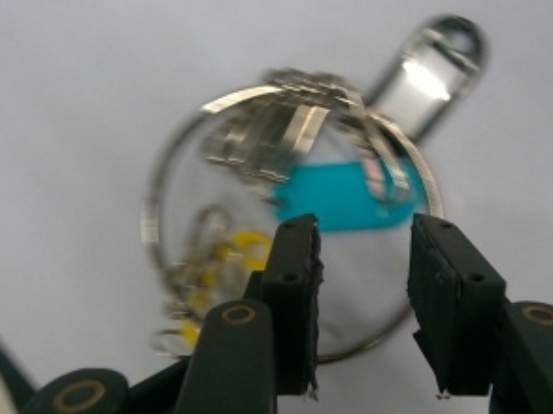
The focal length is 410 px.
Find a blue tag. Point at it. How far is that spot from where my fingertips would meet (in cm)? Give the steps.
Where the fingertips would meet: at (362, 248), depth ≈ 11.2 cm
Blue tag: at (325, 191), depth ≈ 13.2 cm
Ahead = object depth - fingertip depth = 13.2 - 11.2 = 2.0 cm
Right of the fingertips ≈ -1.0 cm
Down from the fingertips ≈ -1.7 cm
Straight-line distance = sqrt(ahead^2 + right^2 + down^2) = sqrt(2.0^2 + (-1.0)^2 + (-1.7)^2) = 2.8 cm
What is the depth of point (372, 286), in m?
0.138
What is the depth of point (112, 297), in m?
0.152
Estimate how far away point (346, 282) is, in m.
0.139
